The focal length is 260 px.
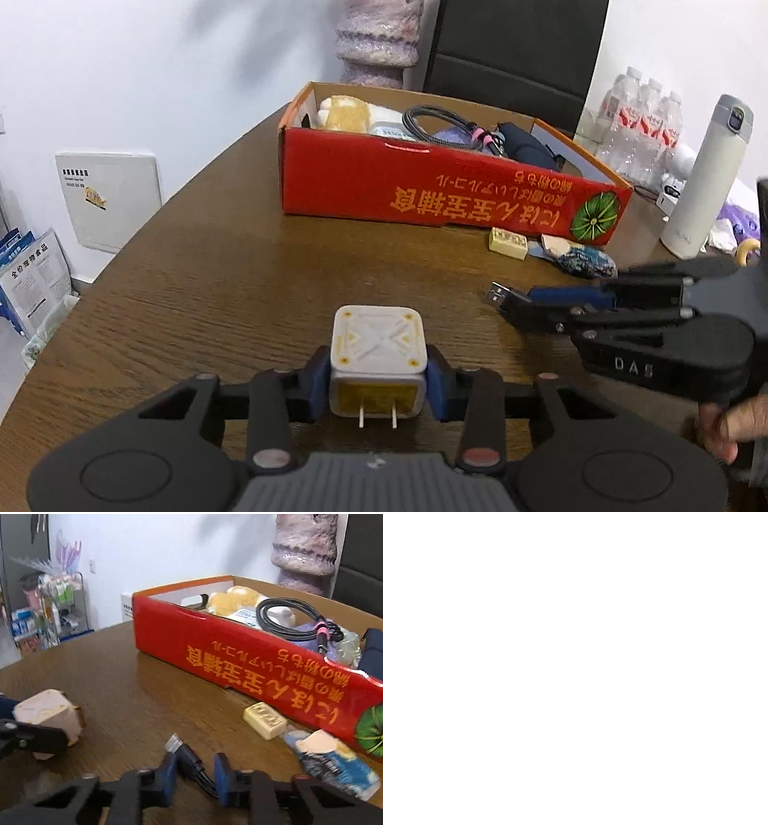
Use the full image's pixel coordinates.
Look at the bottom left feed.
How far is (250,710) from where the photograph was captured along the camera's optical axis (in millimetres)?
205

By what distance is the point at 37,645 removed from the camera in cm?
211.0

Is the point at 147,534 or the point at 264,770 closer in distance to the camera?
the point at 264,770

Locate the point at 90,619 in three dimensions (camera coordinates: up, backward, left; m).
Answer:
(0.360, -1.654, 0.699)

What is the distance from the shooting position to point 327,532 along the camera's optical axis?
1.213 ft

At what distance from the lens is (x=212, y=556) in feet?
2.353

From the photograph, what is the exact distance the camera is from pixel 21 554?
188.0 centimetres

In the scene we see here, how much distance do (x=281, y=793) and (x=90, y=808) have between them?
0.067 m

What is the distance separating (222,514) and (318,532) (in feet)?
1.168

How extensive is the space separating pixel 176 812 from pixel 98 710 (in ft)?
0.398

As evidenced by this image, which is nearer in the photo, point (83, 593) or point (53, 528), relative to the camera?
point (83, 593)

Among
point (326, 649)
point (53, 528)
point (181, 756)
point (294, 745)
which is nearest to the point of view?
point (181, 756)

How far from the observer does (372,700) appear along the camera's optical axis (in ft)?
0.488

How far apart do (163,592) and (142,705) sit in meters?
0.158

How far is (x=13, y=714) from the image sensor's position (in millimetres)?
160

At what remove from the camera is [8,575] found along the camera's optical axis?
6.053ft

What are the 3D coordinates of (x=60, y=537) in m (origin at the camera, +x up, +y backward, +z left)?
(1.131, -1.724, 1.079)
